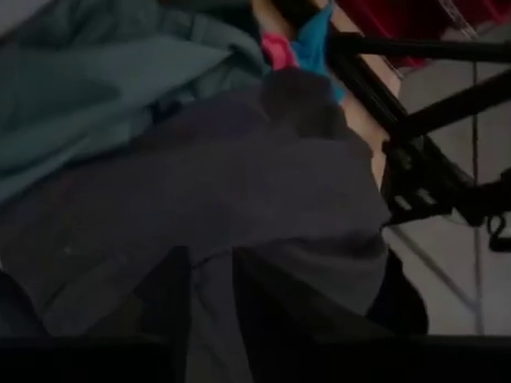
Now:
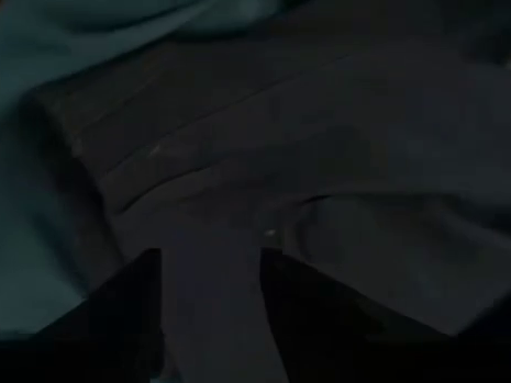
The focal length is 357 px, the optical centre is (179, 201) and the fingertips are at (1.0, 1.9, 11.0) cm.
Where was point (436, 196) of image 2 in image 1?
[288, 239]
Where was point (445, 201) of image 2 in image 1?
[295, 243]
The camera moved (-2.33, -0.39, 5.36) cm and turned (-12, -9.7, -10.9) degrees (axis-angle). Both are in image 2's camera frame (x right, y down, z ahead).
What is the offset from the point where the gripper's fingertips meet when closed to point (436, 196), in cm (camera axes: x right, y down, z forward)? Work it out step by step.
Same point in image 1: (288, 239)
Lens distortion: small
With the camera's turn undone = (288, 239) rotated by (12, 9.7, 10.9) degrees = (354, 192)
Parallax in x = 354 − 436 = -82 px
Pixels from centre = 354 − 179 = 175 px
Depth = (focal length × move right − pixels from centre × move ahead) ÷ parallax = (357 × (-2.33) − 175 × 5.36) ÷ (-82) = (-831.81 − 938) ÷ (-82) = -1769.81 ÷ (-82) = 21.6 cm
Right of the camera ≈ 15.8 cm
Down from the camera ≈ -0.3 cm
Offset = (right, down, depth) − fingertips = (15.8, -0.3, 21.6) − (1.0, 1.9, 11.0) = (14.8, -2.2, 10.6) cm
Between the fingers? no
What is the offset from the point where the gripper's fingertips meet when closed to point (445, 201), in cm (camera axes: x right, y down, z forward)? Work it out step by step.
Same point in image 1: (295, 243)
Lens distortion: small
With the camera's turn undone = (295, 243) rotated by (12, 9.7, 10.9) degrees = (361, 197)
Parallax in x = 361 − 445 = -84 px
Pixels from centre = 361 − 179 = 182 px
Depth = (focal length × move right − pixels from centre × move ahead) ÷ parallax = (357 × (-2.33) − 182 × 5.36) ÷ (-84) = (-831.81 − 975.52) ÷ (-84) = -1807.33 ÷ (-84) = 21.5 cm
Right of the camera ≈ 16.2 cm
Down from the camera ≈ 0.0 cm
Offset = (right, down, depth) − fingertips = (16.2, 0.0, 21.5) − (1.0, 1.9, 11.0) = (15.2, -1.9, 10.5) cm
Between the fingers? no
